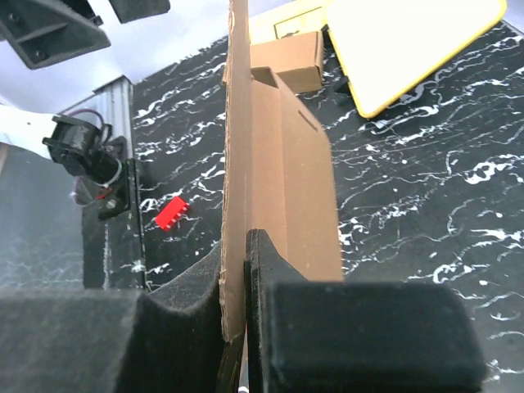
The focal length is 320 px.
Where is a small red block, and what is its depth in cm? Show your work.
Location: (166, 219)
Edge pixels: (160, 226), (183, 200)
Apparent size = √((183 − 160)² + (226 − 200)²) = 35 px
Physical size ≈ 5.8 cm
Depth = focal length × physical size / apparent size = 320 × 5.8 / 35 = 53.0 cm
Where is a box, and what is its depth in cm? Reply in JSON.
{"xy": [297, 16], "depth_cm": 68.3}
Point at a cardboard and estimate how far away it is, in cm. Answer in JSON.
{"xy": [295, 56], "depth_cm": 57.2}
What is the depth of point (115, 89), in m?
0.81
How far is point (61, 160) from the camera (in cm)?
55.1
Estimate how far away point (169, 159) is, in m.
0.63
